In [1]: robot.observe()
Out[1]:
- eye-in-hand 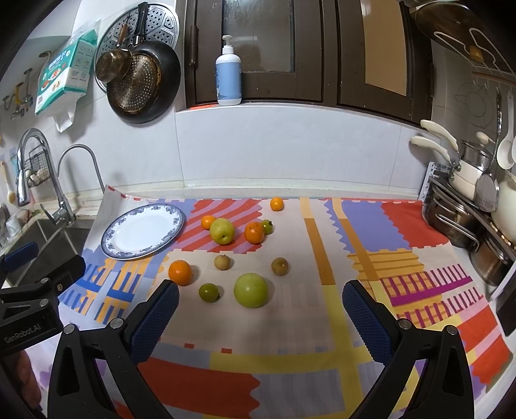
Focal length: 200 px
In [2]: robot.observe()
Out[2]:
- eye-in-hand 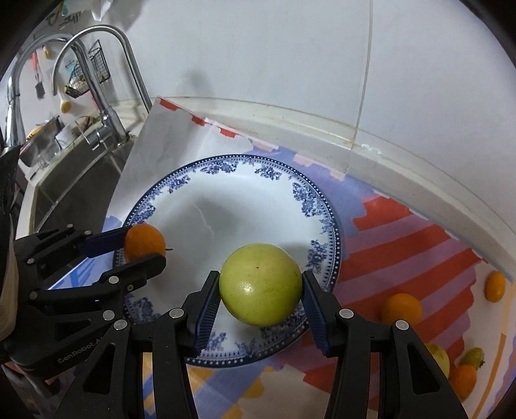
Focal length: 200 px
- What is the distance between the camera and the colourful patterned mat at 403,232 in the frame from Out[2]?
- Roughly 6.4 inches from the viewpoint.
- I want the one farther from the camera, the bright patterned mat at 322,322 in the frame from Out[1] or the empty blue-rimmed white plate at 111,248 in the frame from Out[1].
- The empty blue-rimmed white plate is more distant.
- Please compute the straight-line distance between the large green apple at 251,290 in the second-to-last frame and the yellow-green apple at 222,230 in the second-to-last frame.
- About 5.6 inches, straight-line.
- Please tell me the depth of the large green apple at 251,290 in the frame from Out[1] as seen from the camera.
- I'd say 9.9 inches.
